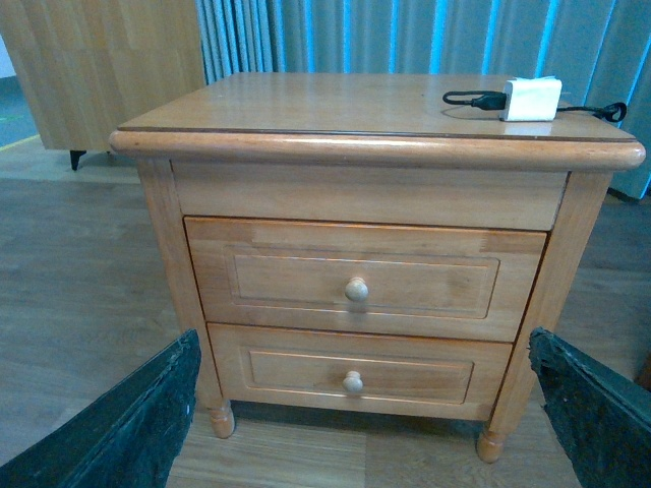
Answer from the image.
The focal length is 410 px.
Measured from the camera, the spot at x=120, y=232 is 126.1 centimeters away.
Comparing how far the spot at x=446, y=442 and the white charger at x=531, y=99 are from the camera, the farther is the spot at x=446, y=442.
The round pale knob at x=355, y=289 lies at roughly 43.0 centimeters from the camera.
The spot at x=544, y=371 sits 9.5 centimeters from the camera.
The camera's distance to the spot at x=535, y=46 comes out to 119.3 centimeters.
